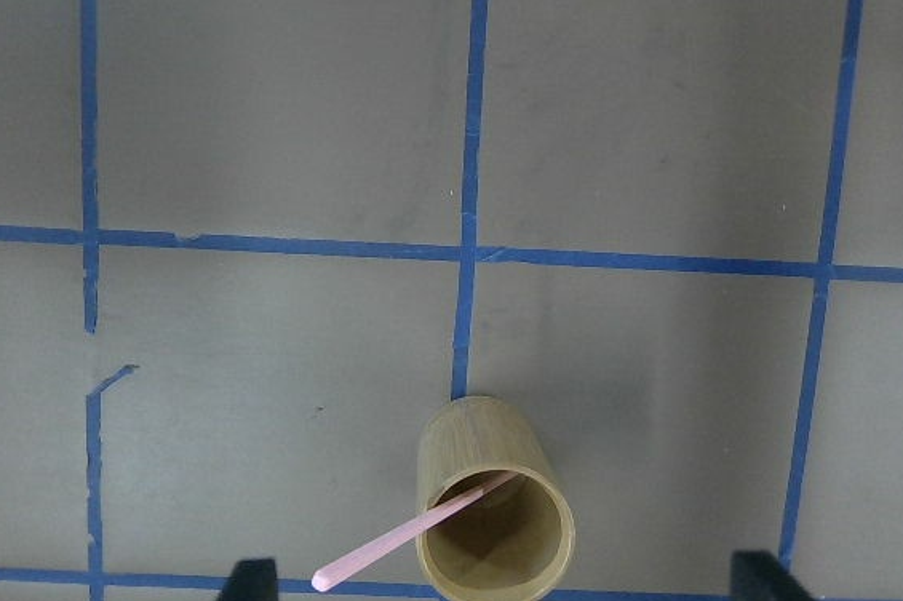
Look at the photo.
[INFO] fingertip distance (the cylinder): 29.1 cm
